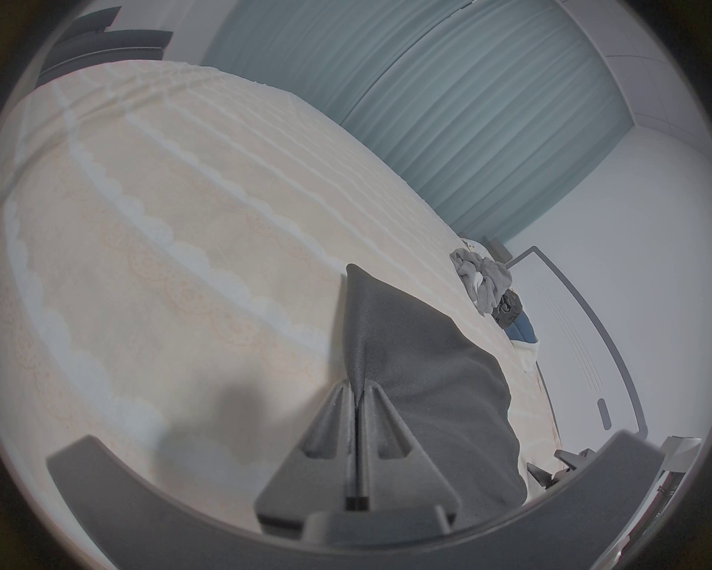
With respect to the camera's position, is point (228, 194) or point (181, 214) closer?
point (181, 214)

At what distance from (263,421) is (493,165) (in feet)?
6.039

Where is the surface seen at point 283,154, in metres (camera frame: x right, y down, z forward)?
(-0.099, -0.183, 0.229)

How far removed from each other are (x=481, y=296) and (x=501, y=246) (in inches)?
58.64

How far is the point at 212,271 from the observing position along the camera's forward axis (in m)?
0.093

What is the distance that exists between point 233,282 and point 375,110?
1.606 m

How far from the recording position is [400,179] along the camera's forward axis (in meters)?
1.001

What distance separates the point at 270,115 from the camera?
12.01 inches

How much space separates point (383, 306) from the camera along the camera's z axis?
14.5cm

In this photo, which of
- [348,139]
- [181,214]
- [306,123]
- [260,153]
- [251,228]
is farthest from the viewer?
[348,139]

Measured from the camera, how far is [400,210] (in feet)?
1.505

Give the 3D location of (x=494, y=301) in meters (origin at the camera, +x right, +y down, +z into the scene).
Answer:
(0.358, 0.040, 0.423)

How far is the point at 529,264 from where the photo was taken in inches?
45.03

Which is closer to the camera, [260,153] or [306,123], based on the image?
[260,153]

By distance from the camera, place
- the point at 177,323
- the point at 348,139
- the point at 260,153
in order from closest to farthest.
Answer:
the point at 177,323 → the point at 260,153 → the point at 348,139

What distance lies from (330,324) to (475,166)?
5.605 feet

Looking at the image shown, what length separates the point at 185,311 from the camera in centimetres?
7.3

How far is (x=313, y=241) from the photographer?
16.4 centimetres

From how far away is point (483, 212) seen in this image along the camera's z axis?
4.591 feet

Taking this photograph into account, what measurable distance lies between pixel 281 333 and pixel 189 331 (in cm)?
4.7

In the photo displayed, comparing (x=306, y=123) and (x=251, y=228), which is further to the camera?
(x=306, y=123)

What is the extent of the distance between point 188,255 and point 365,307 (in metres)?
0.117

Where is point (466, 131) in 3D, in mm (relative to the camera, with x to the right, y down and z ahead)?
(821, -1124, 1041)
